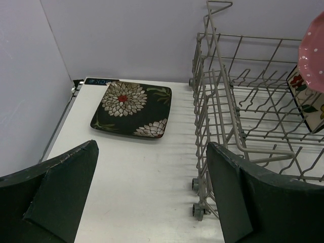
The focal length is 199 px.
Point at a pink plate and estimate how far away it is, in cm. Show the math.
Location: (315, 55)
Edges: (310, 22), (310, 88)
Size in pixels = 88 - 22 = 66 px
True size ≈ 14.1 cm
Depth = focal length * true size / size in pixels = 199 * 14.1 / 66 = 42.5 cm
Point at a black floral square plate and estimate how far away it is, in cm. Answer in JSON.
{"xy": [131, 107], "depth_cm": 56.4}
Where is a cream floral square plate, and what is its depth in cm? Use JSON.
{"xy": [306, 98], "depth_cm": 50.9}
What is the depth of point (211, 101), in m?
0.58
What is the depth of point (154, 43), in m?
0.56
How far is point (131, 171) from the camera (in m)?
0.45
